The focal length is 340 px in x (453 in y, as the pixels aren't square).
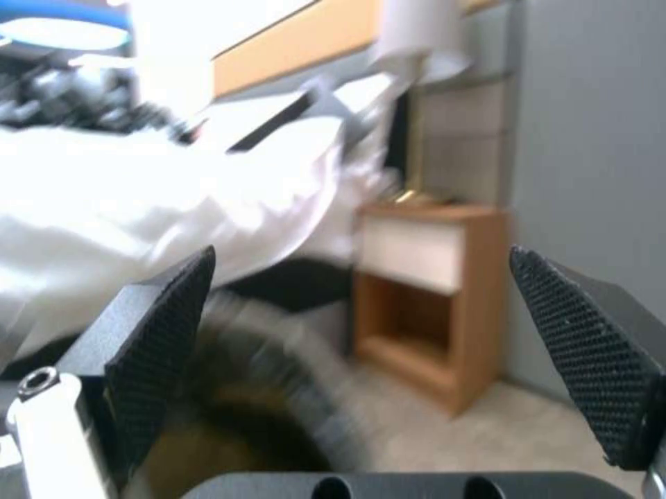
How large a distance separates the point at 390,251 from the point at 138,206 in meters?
0.73

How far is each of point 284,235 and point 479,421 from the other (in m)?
0.73

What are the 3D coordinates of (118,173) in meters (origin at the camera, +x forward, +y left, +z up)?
(0.691, 0.443, 0.119)

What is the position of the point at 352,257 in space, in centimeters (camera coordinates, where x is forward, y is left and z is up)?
(120.7, -6.6, -1.9)

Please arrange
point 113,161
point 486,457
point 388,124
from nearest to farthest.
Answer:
point 113,161 → point 486,457 → point 388,124

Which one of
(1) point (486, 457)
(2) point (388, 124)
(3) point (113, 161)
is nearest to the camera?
(3) point (113, 161)

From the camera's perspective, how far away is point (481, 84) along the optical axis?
3.827 feet

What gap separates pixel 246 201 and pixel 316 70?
108.4cm

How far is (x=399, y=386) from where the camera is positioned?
1181mm

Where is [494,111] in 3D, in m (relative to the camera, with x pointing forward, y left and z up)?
(1.145, -0.546, 0.353)

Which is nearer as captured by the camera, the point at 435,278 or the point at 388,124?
the point at 435,278

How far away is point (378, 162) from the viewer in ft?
4.28

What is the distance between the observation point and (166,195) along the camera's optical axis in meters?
0.73

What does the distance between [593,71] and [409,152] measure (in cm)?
61.8

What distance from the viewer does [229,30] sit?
7.662 feet

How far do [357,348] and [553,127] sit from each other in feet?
2.82

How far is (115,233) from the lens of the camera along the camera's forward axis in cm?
67.9

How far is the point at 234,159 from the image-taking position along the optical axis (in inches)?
34.34

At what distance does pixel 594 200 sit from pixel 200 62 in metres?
2.46

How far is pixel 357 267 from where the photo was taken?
125.3 cm

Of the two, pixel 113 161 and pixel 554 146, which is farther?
pixel 554 146

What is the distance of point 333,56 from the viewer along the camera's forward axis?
5.436 ft

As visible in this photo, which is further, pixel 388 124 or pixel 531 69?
pixel 388 124
